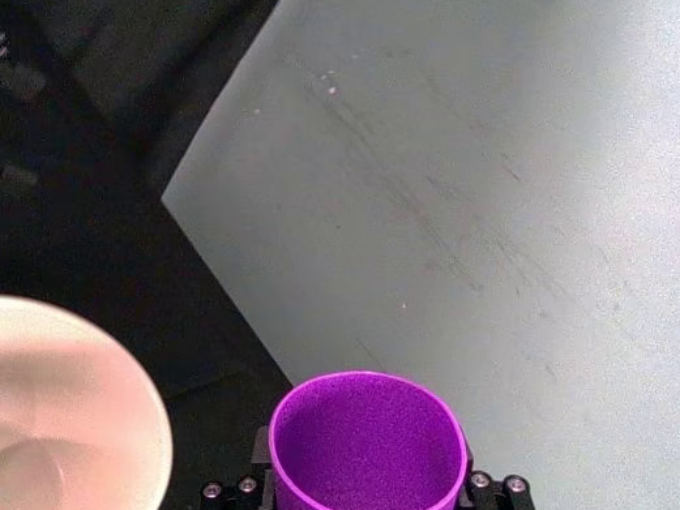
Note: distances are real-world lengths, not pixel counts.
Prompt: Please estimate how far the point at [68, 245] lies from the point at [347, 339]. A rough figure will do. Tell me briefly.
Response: About 468 mm apart.

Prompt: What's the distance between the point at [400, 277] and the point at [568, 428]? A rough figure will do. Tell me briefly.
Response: 295 mm or so.

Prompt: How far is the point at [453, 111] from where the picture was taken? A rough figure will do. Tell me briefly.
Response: Estimated at 726 mm.

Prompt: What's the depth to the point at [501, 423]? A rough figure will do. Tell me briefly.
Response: Depth: 700 mm.

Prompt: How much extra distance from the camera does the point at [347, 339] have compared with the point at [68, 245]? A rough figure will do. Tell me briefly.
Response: Looks like 377 mm.

